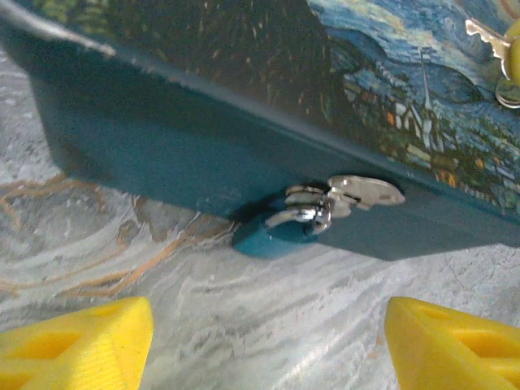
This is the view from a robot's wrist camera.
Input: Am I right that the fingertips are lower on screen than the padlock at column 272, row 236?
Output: yes
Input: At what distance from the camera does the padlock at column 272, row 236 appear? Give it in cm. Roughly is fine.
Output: 11
